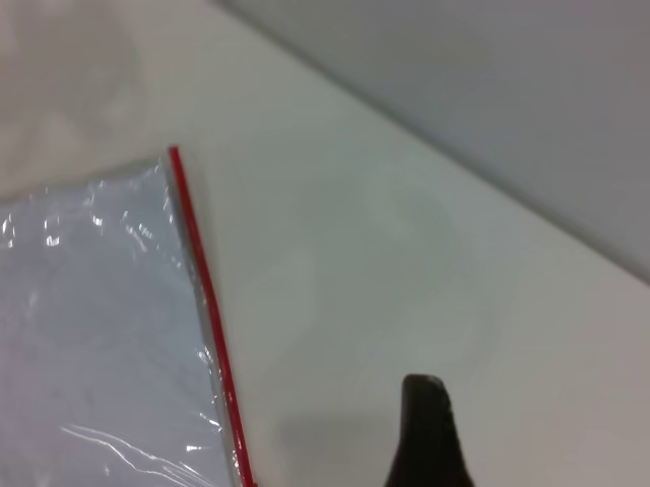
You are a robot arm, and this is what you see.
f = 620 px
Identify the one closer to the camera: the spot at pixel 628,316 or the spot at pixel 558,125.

the spot at pixel 558,125

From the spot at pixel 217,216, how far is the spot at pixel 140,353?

~146 millimeters

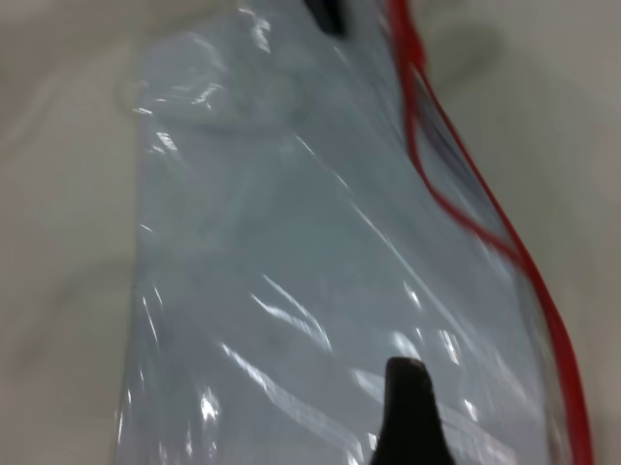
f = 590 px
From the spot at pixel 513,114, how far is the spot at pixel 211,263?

~186 millimeters

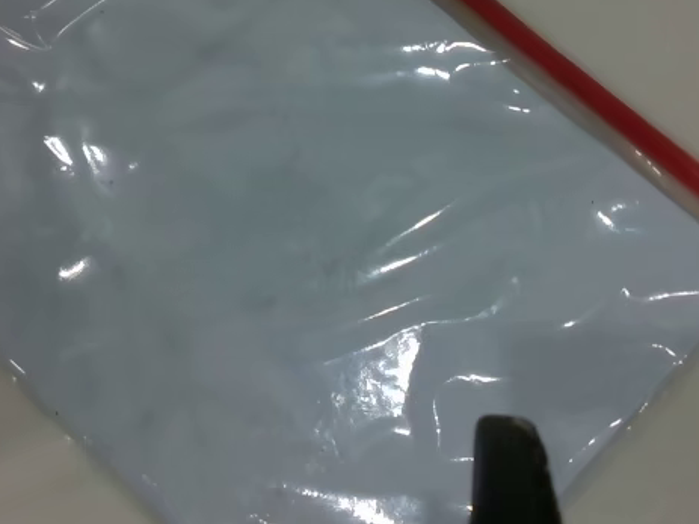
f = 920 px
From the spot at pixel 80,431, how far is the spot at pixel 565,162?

~211 millimeters

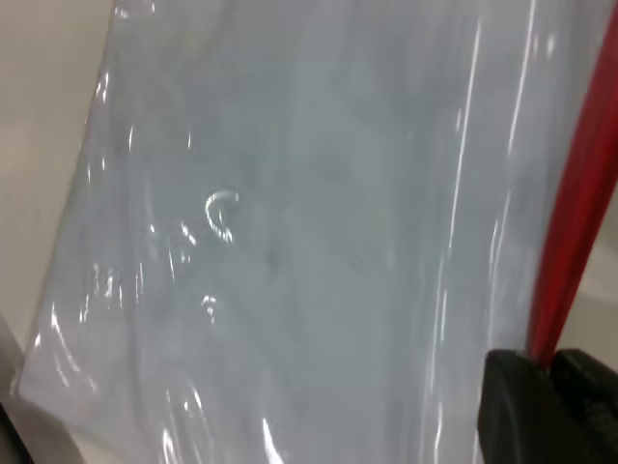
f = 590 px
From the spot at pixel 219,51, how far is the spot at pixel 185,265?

~88 millimeters

